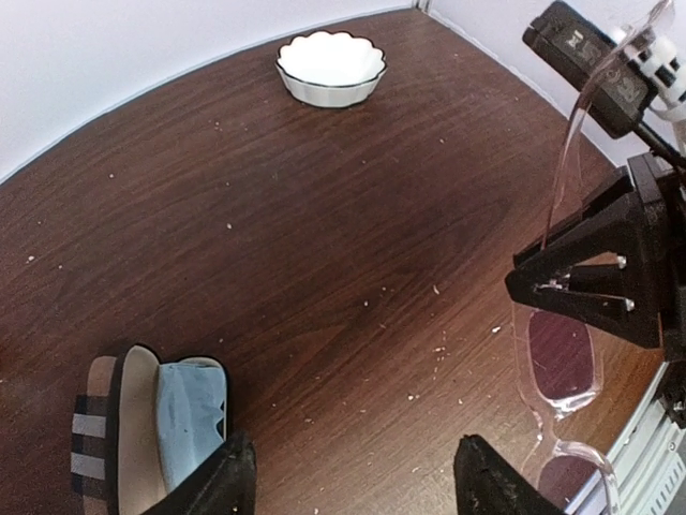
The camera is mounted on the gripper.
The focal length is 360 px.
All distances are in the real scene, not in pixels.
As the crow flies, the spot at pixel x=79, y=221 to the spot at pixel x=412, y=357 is 382mm.
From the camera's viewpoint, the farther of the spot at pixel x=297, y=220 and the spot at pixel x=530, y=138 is the spot at pixel x=530, y=138.
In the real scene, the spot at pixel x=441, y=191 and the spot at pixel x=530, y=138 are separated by 187mm, point to point.
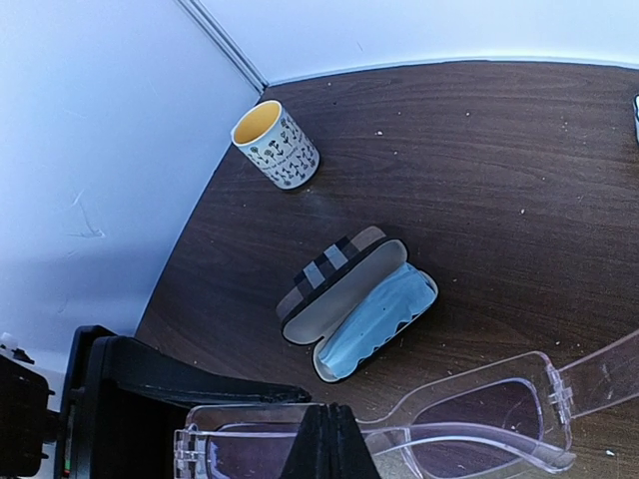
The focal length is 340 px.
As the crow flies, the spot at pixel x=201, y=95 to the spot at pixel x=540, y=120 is 672mm.
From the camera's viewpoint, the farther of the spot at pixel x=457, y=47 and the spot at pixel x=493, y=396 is the spot at pixel x=457, y=47.
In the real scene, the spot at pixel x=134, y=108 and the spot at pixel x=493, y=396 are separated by 741mm, point to point.
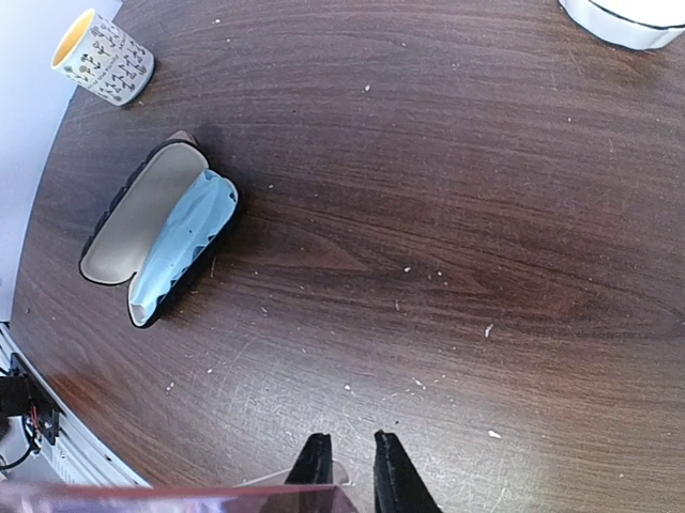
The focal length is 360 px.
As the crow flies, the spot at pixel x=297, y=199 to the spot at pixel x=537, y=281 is 184mm.
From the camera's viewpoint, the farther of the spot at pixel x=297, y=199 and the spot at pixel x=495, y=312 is the spot at pixel x=297, y=199.
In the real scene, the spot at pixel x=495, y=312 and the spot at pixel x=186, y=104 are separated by 363mm, point to point.
